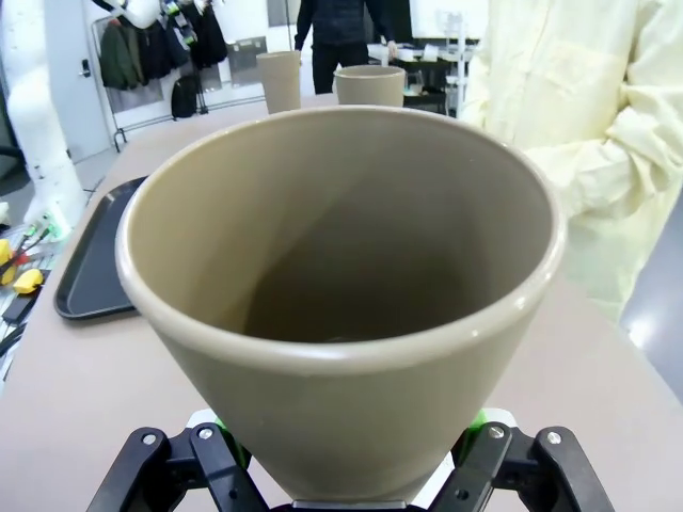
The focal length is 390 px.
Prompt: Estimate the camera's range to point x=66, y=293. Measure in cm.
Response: About 37.0 centimetres

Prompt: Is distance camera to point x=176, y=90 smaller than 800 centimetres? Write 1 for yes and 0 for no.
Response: 1

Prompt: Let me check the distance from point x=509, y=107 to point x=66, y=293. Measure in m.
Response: About 0.697 metres

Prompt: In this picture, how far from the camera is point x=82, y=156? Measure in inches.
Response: About 137.6 inches

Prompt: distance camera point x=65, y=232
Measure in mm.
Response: About 734 millimetres

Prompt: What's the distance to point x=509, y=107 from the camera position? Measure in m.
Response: About 0.562 metres

